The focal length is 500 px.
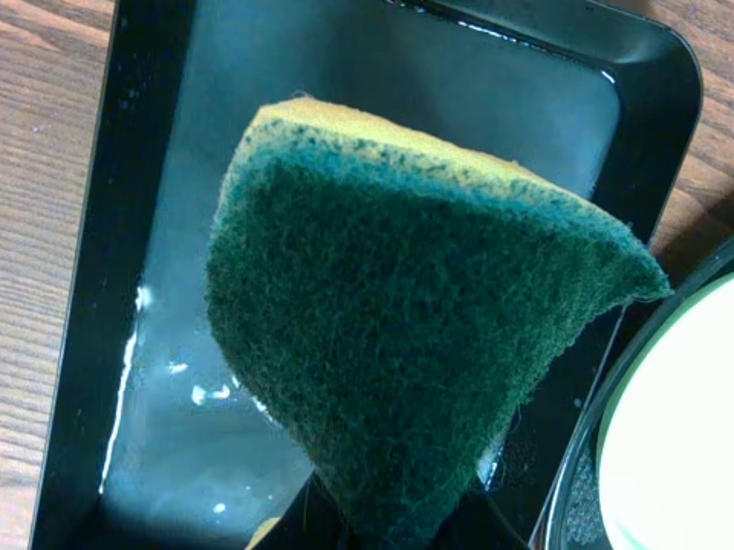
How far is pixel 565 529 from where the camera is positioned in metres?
0.236

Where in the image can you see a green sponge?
[405, 320]

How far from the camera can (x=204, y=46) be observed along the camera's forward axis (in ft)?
0.618

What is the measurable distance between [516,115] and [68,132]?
176 millimetres

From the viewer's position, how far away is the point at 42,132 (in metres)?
0.197

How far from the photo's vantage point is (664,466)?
9.12 inches

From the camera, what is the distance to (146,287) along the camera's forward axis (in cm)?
20.8

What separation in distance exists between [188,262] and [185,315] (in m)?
0.023

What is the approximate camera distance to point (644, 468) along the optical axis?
23.0cm

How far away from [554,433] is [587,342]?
0.040 meters

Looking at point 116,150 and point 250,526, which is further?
point 250,526

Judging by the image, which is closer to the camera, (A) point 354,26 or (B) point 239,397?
(A) point 354,26

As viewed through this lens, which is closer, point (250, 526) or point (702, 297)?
point (702, 297)

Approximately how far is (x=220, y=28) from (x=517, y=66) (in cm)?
11.4

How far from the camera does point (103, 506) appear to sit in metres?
0.230

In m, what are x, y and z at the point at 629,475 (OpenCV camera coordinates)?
(0.125, 0.096, 0.229)

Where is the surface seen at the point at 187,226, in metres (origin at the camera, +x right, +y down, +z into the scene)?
(-0.072, -0.019, 0.203)

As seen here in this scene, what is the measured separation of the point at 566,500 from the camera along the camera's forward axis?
0.756ft
